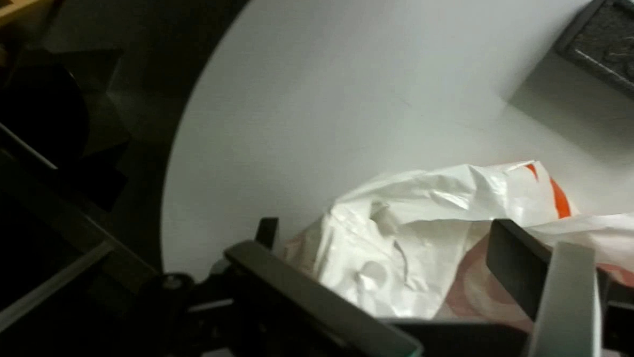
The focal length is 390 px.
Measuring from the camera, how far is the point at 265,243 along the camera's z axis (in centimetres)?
13.8

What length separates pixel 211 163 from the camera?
0.45 meters

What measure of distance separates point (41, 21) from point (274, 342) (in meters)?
2.13

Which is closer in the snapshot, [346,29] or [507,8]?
[507,8]

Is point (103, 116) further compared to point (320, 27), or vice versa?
point (103, 116)

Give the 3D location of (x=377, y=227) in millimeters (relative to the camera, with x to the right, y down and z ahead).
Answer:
(48, 39, 311)

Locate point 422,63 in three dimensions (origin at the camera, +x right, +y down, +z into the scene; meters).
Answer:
(0.096, -0.105, 0.359)

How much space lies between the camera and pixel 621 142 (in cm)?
33.8

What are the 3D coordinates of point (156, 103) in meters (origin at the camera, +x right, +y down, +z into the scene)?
(-0.740, -0.346, 1.793)

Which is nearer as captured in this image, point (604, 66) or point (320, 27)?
point (604, 66)

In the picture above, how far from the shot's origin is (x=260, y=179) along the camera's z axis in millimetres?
446

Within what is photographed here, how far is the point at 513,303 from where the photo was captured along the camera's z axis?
41.6 centimetres

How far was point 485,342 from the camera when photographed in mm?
89

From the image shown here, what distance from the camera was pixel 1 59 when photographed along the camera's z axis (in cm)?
159.7

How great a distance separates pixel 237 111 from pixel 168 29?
4.777ft

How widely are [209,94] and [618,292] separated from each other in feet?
1.28

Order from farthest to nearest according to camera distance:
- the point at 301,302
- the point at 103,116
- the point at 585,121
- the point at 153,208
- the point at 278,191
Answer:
the point at 153,208 > the point at 103,116 > the point at 278,191 > the point at 585,121 > the point at 301,302

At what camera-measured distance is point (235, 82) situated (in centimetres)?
41.0

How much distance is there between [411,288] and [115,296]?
2.38m

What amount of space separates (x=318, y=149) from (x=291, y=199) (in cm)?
7.0

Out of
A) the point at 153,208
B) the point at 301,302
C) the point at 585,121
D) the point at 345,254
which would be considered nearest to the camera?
the point at 301,302

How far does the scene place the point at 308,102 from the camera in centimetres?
40.0

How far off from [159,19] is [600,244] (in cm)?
175.9
